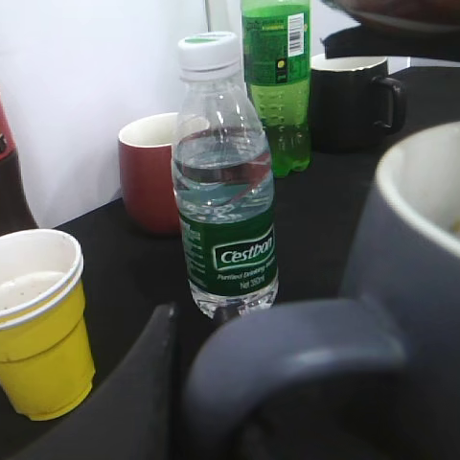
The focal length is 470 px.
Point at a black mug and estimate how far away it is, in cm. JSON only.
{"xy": [353, 96], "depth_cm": 46.3}
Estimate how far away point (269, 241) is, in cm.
27.5
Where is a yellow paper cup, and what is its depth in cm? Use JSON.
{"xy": [23, 327], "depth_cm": 21.2}
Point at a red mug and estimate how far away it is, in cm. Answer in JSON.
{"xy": [148, 172], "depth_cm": 36.3}
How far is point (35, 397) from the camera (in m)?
0.241
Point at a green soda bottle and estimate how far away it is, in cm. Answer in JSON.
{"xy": [276, 78], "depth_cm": 41.6}
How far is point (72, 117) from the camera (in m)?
0.413
